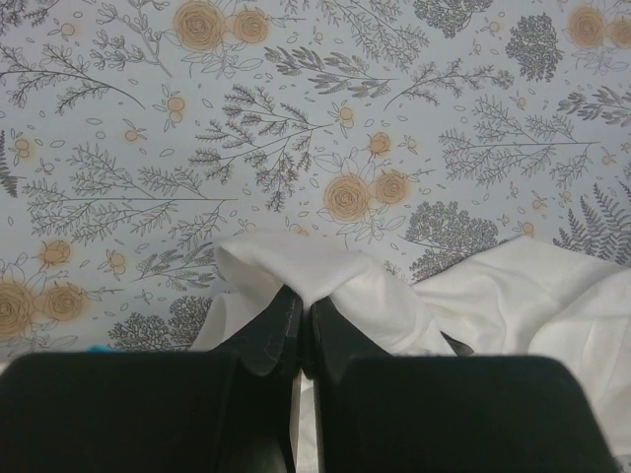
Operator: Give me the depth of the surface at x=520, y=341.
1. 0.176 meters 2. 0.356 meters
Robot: 2
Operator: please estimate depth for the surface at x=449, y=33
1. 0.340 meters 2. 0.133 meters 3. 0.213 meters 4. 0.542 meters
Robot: 1
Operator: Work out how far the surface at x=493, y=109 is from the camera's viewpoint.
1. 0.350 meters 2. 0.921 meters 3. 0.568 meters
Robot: 1
